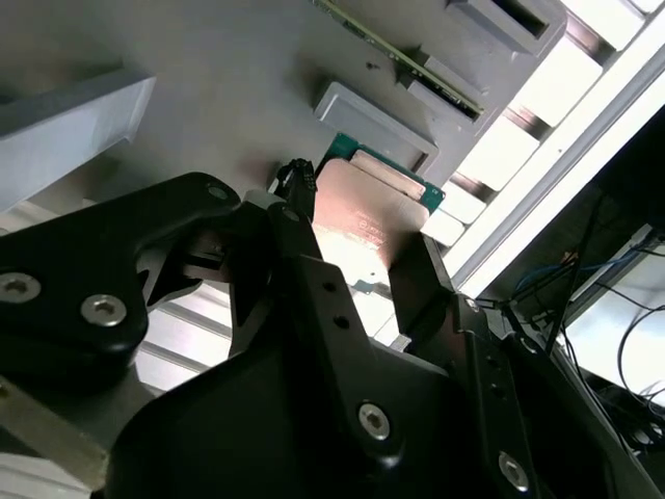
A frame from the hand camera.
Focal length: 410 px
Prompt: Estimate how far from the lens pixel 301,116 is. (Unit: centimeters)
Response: 19 centimeters

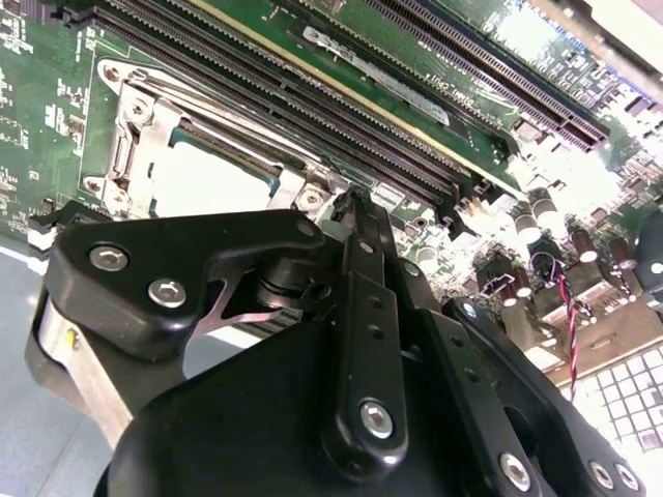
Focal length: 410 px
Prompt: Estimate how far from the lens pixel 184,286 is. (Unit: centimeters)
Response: 8 centimeters

